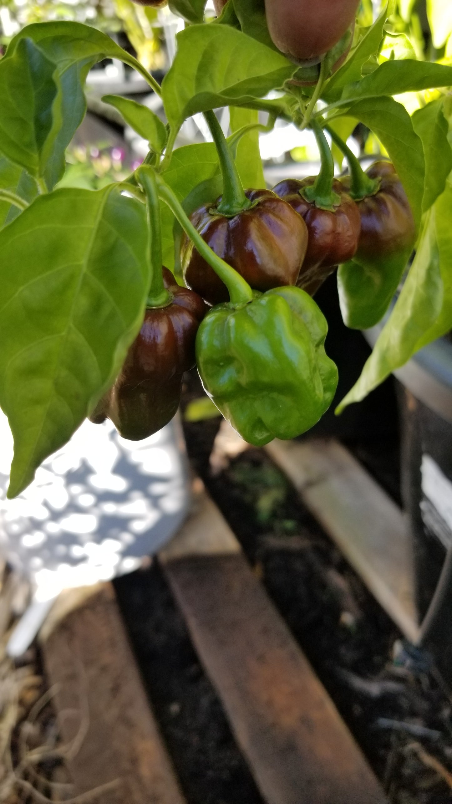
- how far away is the pepper stem near (154, 241) from the camera in this shot
(Unit: centimeters)
- about 23 centimeters
- What's the z-distance of the ripening pepper near (154, 366) from the camera? (Unit: centimeters)
- about 25 centimeters
- Is the cluster of peppers near (261, 295) nearer to the point the photo was taken from than the point at (105, 310)?
- no
- What's the straight distance from the ripening pepper near (154, 366) over to the green pepper near (260, 351)? (Unit: centimeters)
- about 3 centimeters
- Let me check the distance from the pepper stem near (154, 241) to the cluster of peppers near (261, 295). (Unit: centimeters)
- about 3 centimeters
- So how far away from us is the point at (41, 253) in this picture? (Unit: centimeters)
- about 22 centimeters
